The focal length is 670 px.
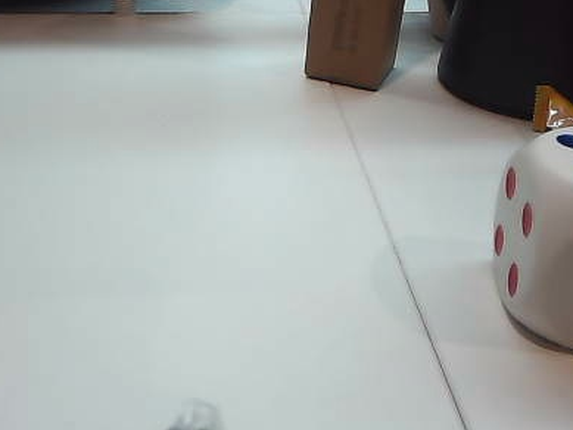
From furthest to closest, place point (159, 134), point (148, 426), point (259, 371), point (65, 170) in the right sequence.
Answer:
1. point (159, 134)
2. point (65, 170)
3. point (259, 371)
4. point (148, 426)

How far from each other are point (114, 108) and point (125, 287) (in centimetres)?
23.4

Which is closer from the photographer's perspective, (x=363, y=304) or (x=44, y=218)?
(x=363, y=304)

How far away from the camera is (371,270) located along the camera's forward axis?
1.236 feet

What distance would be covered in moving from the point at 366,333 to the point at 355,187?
139 mm

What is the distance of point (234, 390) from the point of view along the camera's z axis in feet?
0.98

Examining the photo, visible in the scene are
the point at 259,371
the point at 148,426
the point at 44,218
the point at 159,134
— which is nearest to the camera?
the point at 148,426

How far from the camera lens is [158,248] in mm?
382

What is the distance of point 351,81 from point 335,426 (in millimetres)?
372

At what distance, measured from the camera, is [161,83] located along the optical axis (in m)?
0.59

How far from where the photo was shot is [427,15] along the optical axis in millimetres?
789

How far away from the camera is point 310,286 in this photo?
36.2 cm

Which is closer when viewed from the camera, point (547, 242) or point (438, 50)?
point (547, 242)

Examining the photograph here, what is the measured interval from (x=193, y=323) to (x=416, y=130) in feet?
0.90

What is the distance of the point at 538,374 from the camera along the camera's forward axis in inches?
12.51

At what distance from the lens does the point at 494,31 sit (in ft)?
1.79

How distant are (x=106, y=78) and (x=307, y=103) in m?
0.18

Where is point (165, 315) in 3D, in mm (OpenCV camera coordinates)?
(-61, 51, 336)

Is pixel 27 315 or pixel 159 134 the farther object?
pixel 159 134

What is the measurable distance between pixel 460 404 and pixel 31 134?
1.179 feet

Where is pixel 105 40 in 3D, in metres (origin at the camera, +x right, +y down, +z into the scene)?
(-0.187, -0.180, 0.677)

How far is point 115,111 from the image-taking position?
53.6 centimetres

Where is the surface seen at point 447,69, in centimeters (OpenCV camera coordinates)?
(14.2, -12.9, 59.9)
